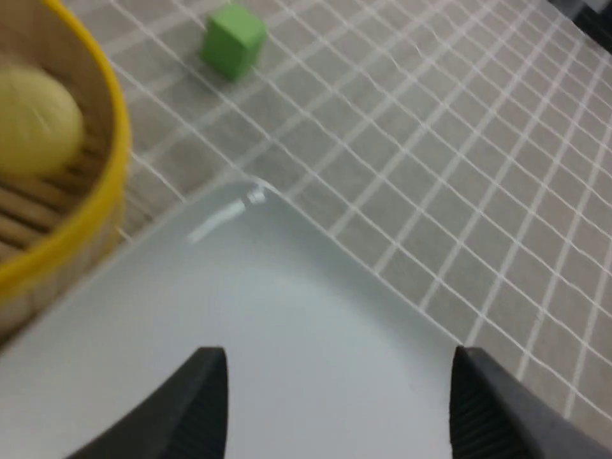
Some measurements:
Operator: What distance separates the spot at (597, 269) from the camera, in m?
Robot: 0.486m
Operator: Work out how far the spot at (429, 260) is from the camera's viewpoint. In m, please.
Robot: 0.409m
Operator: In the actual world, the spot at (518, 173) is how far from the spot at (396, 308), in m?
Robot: 0.230m
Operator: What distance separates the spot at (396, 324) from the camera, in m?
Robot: 0.358m
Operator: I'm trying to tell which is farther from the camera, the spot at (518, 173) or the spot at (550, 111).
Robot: the spot at (550, 111)
